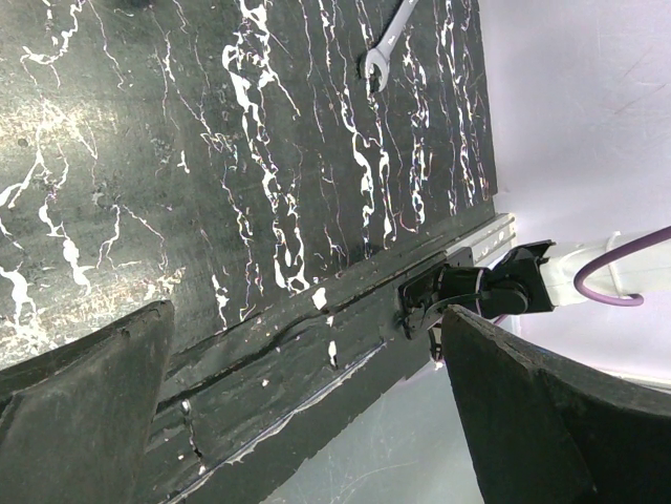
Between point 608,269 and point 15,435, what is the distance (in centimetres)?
50.9

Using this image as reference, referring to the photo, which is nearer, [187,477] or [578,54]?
[187,477]

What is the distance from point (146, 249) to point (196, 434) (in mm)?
145

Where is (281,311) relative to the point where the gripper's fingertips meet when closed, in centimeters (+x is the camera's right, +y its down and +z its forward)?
(-3.9, 3.4, 25.9)

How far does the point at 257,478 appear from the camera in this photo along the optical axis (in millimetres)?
377

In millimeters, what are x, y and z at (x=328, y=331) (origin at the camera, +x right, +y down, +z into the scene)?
(-7, 80, 456)

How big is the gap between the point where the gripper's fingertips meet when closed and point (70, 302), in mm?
191

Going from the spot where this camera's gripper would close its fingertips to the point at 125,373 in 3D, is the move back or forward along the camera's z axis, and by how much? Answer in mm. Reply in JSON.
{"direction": "back", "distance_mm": 42}

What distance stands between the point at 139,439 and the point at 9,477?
54mm

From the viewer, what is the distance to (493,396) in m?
0.108

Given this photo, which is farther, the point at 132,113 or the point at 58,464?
the point at 132,113

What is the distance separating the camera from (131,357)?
0.364ft

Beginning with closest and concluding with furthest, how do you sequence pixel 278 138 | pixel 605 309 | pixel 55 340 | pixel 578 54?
1. pixel 55 340
2. pixel 278 138
3. pixel 578 54
4. pixel 605 309

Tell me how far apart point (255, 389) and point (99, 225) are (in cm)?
18.7

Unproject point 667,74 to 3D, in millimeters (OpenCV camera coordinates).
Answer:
(453, -243, 638)

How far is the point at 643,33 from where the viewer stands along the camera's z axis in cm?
64.1

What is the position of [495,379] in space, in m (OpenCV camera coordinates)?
(0.037, 0.030, 0.106)

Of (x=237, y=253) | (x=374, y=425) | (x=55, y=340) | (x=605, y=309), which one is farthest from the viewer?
(x=605, y=309)

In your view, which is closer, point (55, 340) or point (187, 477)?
point (55, 340)

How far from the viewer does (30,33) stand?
24.8 cm

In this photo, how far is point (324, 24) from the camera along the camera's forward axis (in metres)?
0.445

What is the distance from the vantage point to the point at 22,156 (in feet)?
0.804

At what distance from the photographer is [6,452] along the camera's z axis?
0.213ft

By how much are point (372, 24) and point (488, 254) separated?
41.8 cm

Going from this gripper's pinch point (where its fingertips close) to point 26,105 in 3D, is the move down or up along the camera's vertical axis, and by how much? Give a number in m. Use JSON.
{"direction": "up", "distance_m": 0.102}

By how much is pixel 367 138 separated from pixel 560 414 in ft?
1.468

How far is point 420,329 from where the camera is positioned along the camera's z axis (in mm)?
582
